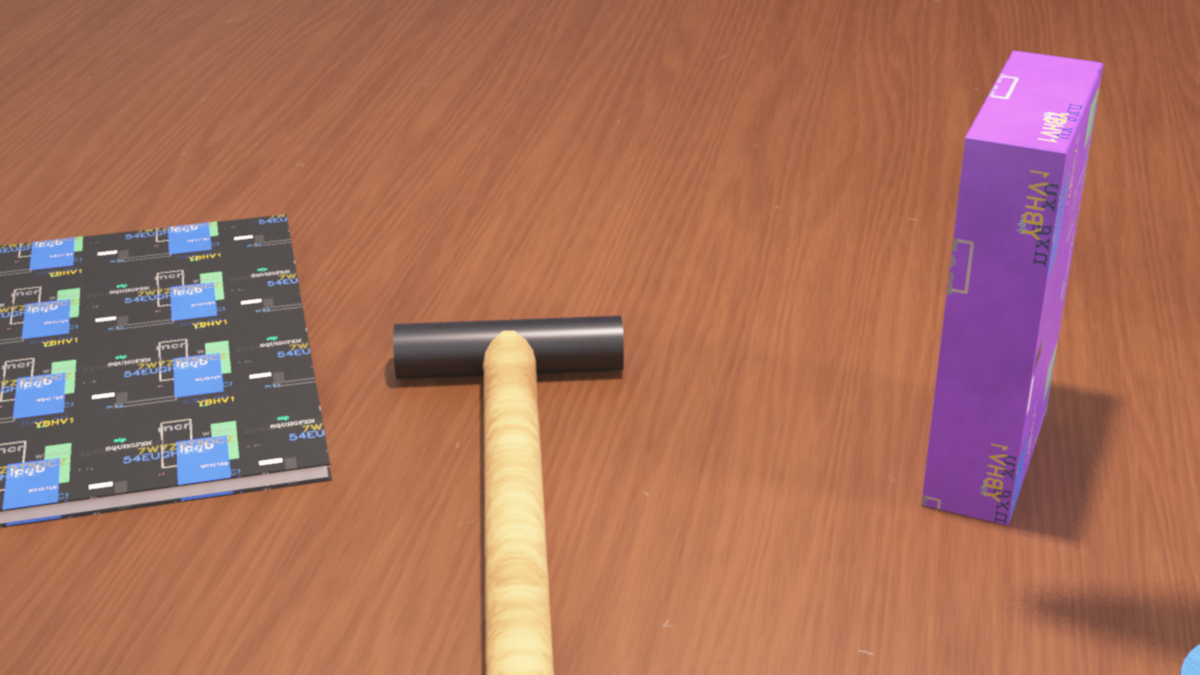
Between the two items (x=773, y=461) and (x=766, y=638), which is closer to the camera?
(x=766, y=638)

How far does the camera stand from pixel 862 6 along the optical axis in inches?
48.90

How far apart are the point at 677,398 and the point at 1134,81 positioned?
0.51 meters

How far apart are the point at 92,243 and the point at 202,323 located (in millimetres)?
117

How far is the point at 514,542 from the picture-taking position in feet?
2.13

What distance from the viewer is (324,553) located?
2.248ft

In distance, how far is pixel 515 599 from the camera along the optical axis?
0.62m

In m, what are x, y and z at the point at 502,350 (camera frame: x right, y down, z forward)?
(-0.046, 0.006, 0.774)

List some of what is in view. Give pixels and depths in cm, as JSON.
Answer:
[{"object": "box", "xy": [1008, 281], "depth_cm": 64.3}]

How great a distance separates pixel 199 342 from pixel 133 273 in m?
0.09

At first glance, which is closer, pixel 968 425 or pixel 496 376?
pixel 968 425

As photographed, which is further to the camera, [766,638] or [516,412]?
[516,412]

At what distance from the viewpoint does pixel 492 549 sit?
65.3cm

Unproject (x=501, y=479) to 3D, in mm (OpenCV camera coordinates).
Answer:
(-41, 59, 688)

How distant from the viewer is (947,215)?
0.95 metres

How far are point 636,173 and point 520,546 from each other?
39.5 cm

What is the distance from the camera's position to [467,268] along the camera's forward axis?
2.935ft

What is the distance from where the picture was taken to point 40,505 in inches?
27.56
